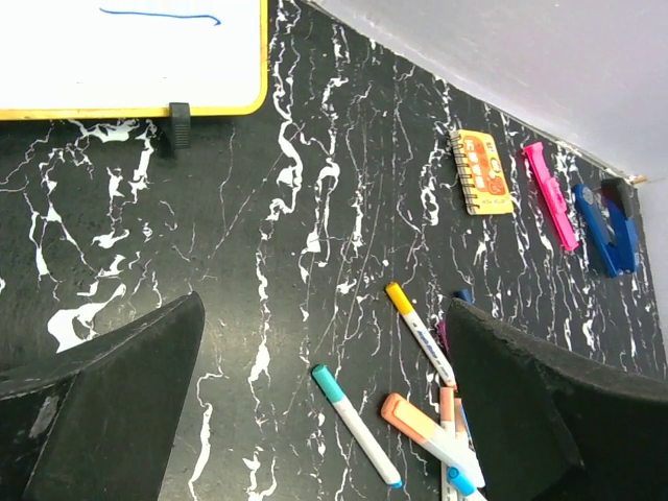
I'd like to know the distance between the spot at [174, 29] and the spot at [241, 92]. [millimeters] A rough figure will do. Answer in JSON.
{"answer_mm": 60}
I'd like to know the distance between the spot at [459, 413] and the spot at [591, 277]. [millimeters] A rough figure will do. Answer in JSON.
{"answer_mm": 354}
I'd like to know the distance between the spot at [389, 90] and the spot at [252, 41]. [millimeters] A rough figure will do. Answer in JSON.
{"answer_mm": 198}
